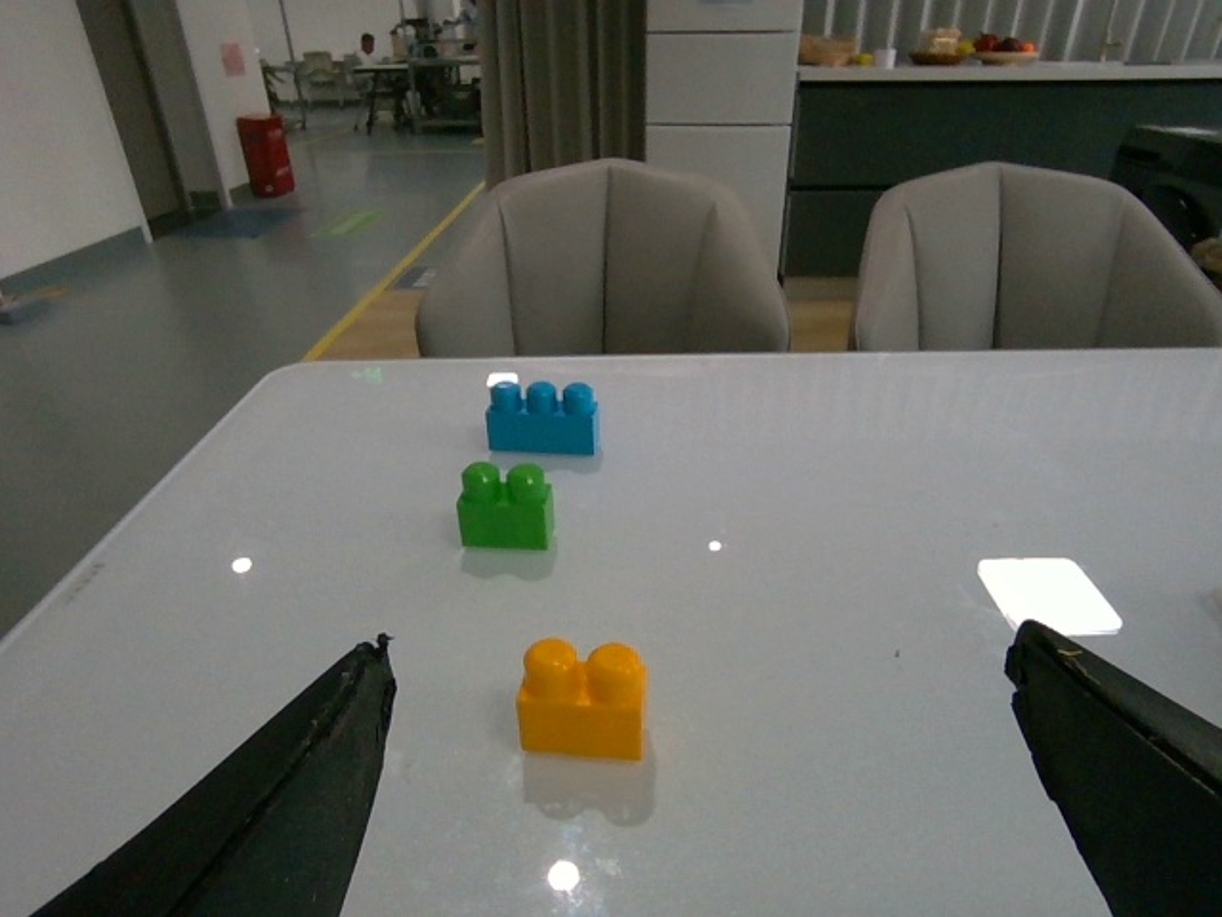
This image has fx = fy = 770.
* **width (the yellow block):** 2.5 inches
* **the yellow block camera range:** 14.8 inches
